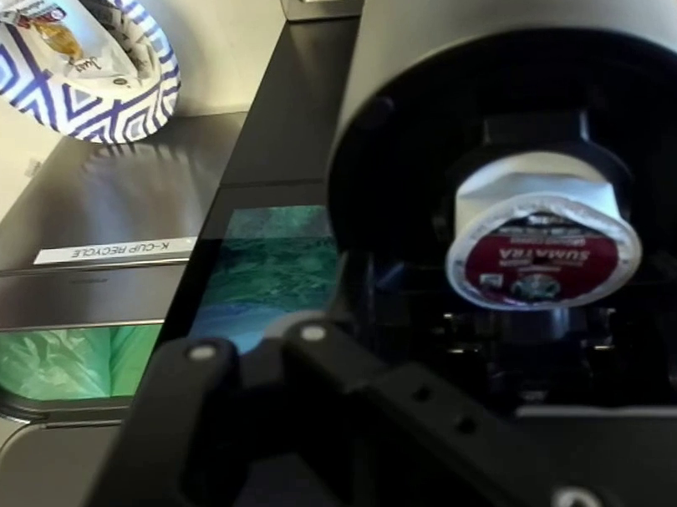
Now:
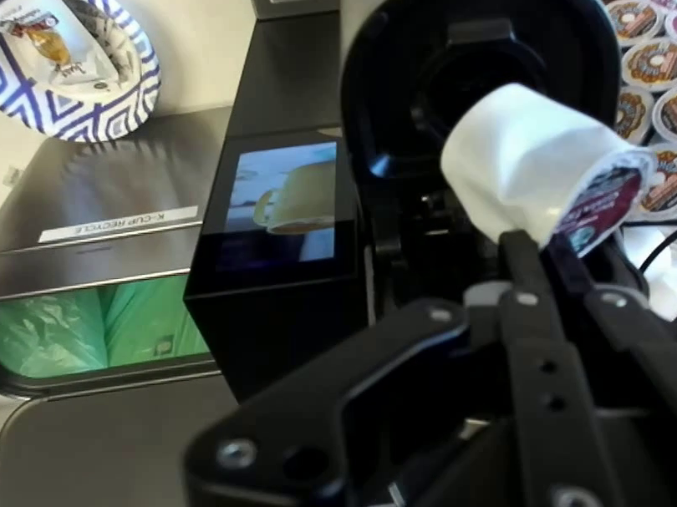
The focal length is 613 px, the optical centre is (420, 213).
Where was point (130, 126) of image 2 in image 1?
[149, 129]
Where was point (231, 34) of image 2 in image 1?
[259, 34]
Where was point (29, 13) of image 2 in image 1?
[33, 5]
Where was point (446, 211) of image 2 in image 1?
[476, 338]
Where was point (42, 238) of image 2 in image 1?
[37, 259]
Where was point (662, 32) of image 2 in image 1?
out of view
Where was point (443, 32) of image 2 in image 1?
[479, 124]
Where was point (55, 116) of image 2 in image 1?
[71, 113]
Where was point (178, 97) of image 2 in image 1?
[204, 96]
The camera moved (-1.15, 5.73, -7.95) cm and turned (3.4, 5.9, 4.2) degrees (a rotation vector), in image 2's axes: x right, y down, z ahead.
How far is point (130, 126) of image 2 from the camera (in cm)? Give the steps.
In image 1: (149, 129)
Lens distortion: small
Without the rotation = (149, 129) rotated by (-3.4, -5.9, -4.2) degrees = (67, 186)
Disparity in x = 67 − 130 = -63 px
Pixels from centre = 67 − 420 = -353 px
Depth = (focal length × move right − pixels from centre × move ahead) / disparity = (613 × (-1.15) − (-353) × (-7.95)) / (-63) = (-704.95 − 2806.35) / (-63) = -3511.3 / (-63) = 55.7 cm
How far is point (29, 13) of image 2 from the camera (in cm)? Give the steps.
In image 1: (33, 5)
Lens distortion: small
Without the rotation = (33, 5) rotated by (-3.4, -5.9, -4.2) degrees = (-68, 63)
Disparity in x = -68 − 29 = -97 px
Pixels from centre = -68 − 420 = -488 px
Depth = (focal length × move right − pixels from centre × move ahead) / disparity = (613 × (-1.15) − (-488) × (-7.95)) / (-97) = (-704.95 − 3879.6) / (-97) = -4584.55 / (-97) = 47.3 cm
